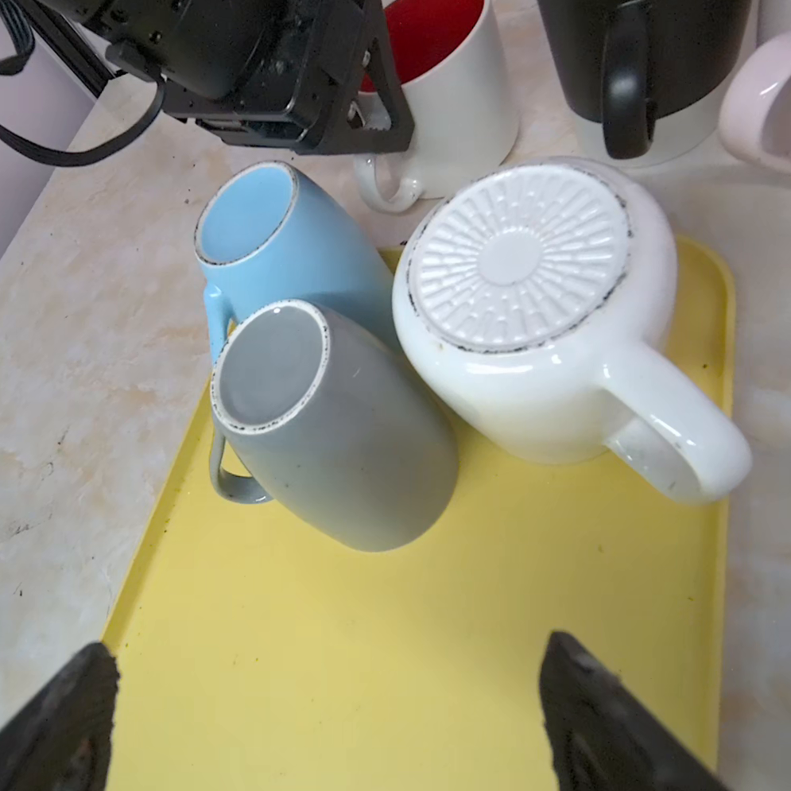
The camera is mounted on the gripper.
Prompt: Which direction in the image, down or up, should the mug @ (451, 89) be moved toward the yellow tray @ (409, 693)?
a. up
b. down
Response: b. down

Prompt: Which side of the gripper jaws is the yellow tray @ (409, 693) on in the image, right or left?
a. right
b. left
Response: a. right

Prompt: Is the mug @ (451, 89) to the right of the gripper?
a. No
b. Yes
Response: b. Yes

